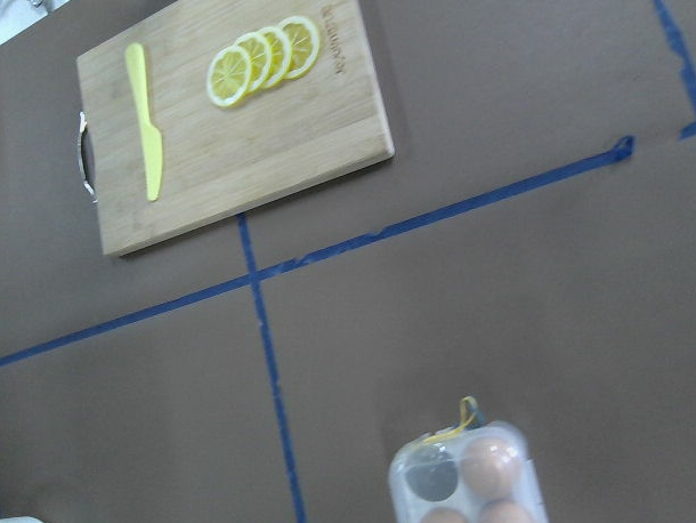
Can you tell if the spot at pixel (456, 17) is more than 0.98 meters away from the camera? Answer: No
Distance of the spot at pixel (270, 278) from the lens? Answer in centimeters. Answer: 51.3
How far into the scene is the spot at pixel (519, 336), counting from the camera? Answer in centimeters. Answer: 42.3
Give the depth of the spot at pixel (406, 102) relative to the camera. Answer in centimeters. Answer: 47.6
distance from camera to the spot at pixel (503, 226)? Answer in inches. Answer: 17.1
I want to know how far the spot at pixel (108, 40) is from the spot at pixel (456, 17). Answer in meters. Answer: 0.391
